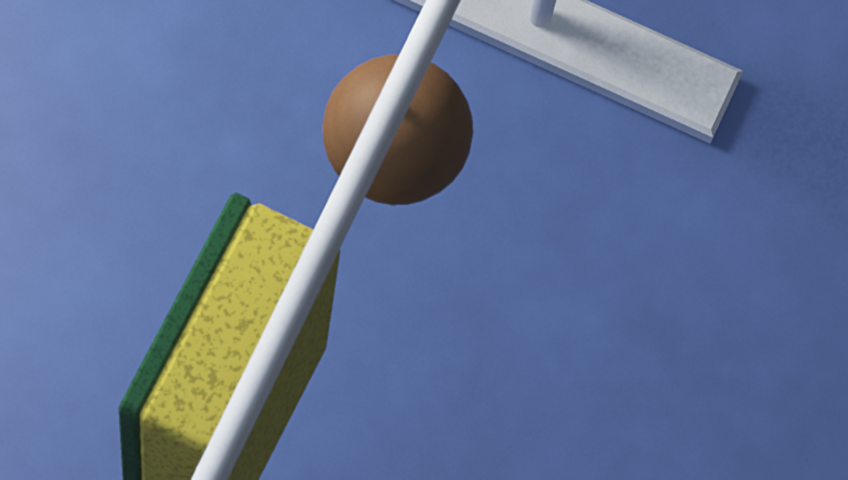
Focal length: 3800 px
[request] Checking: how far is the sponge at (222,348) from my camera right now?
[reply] 1.03 m
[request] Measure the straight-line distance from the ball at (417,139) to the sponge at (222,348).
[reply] 0.08 m
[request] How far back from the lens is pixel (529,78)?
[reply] 1.48 m
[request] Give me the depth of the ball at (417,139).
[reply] 1.06 m
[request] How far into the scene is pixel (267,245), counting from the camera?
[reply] 1.04 m
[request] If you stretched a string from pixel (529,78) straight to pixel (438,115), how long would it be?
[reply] 0.42 m
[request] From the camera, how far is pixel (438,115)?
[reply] 1.06 m
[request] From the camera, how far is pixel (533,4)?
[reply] 1.46 m
